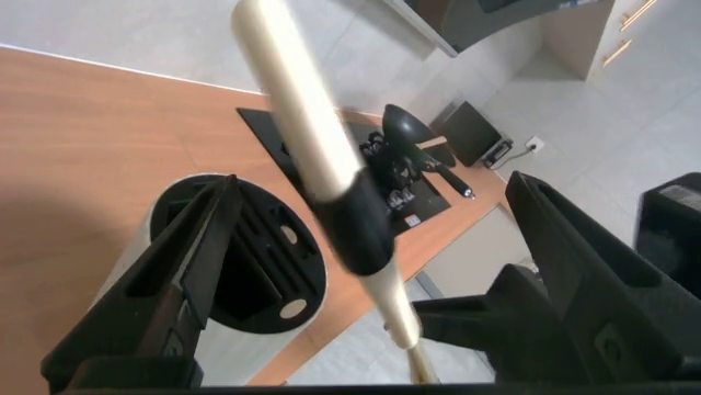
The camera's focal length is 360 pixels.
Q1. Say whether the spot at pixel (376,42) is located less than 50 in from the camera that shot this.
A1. yep

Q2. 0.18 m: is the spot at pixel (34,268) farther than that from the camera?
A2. yep

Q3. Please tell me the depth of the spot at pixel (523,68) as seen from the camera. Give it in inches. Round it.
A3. roughly 76 in

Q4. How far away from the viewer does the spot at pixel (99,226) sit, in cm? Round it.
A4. roughly 42 cm

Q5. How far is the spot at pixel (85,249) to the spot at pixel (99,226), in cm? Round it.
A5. roughly 4 cm

